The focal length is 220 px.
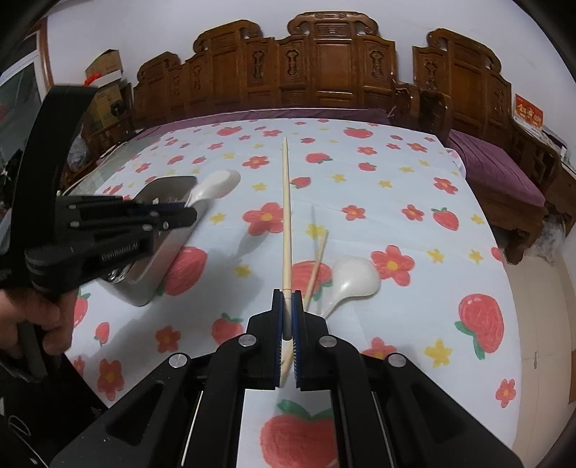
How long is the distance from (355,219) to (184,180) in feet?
0.909

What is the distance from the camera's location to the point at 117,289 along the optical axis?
0.200 metres

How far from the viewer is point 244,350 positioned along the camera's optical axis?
0.073 meters

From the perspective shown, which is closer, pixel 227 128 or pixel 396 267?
pixel 396 267

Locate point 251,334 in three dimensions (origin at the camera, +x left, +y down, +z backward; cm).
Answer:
(1.4, 3.6, -8.1)

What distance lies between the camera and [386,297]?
0.700ft

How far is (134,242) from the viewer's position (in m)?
0.107

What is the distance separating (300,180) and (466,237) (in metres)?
0.290

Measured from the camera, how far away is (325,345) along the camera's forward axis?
0.249ft

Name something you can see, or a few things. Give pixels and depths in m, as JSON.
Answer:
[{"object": "chopstick", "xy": [286, 209], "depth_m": 0.168}]

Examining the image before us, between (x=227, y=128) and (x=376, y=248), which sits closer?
(x=376, y=248)

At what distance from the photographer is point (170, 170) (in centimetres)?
48.1

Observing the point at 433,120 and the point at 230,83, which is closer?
the point at 433,120

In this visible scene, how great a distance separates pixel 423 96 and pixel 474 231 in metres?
0.709

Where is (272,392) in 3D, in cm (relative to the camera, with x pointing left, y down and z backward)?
(1.2, 13.1, -16.4)

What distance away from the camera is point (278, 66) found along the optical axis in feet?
3.329

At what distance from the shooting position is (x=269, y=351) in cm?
7.6

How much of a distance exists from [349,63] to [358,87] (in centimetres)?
15.7
